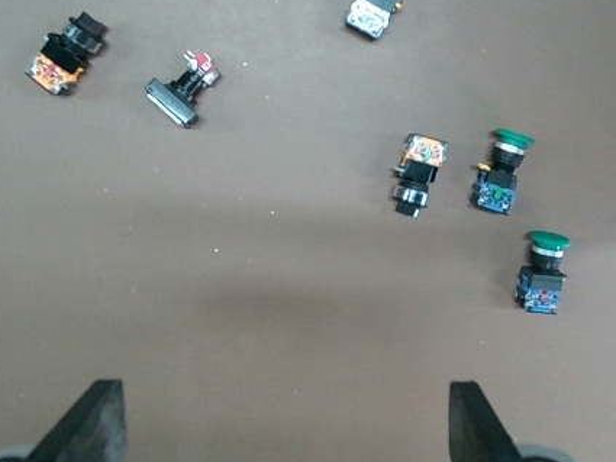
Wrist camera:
what is distance between point column 512, row 322 and point column 300, row 177
A) 5.7 inches
B) 3.1 inches
C) 10.5 inches
D) 19.4 inches
Answer: C) 10.5 inches
camera to point column 512, row 322 distance pls
A) 12.9 inches
B) 23.0 inches
Answer: B) 23.0 inches
Find the depth of point column 577, row 144.
A) 34.7 inches
B) 21.5 inches
Answer: B) 21.5 inches
What's the distance from my viewpoint to point column 231, row 296?
A) 22.4 inches
B) 34.3 inches
Answer: A) 22.4 inches
Tell me the distance between point column 280, row 136 and point column 315, row 264.
A) 5.2 inches
B) 8.1 inches
C) 2.1 inches
D) 3.3 inches
Answer: A) 5.2 inches
How much distance separates the camera from point column 280, row 136?
A) 14.0 inches
B) 21.1 inches
Answer: B) 21.1 inches
Checking: how far is point column 231, row 296 from point column 577, row 144?
A) 14.9 inches
B) 4.0 inches
C) 9.6 inches
D) 6.2 inches
Answer: A) 14.9 inches
What's the range from the camera to point column 315, row 264?
A) 12.6 inches
B) 39.2 inches
C) 69.2 inches
D) 22.2 inches
Answer: D) 22.2 inches
